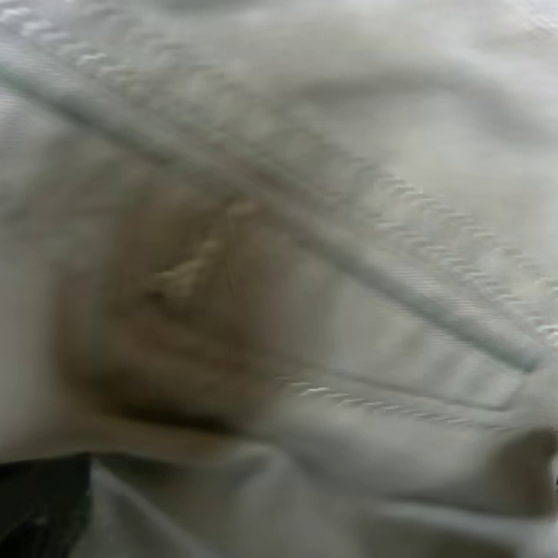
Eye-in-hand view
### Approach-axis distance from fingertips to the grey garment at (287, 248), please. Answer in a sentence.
It's 0.029 m.

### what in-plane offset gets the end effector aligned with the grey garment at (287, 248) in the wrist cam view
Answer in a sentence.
Go 0.007 m left and 0.031 m up.

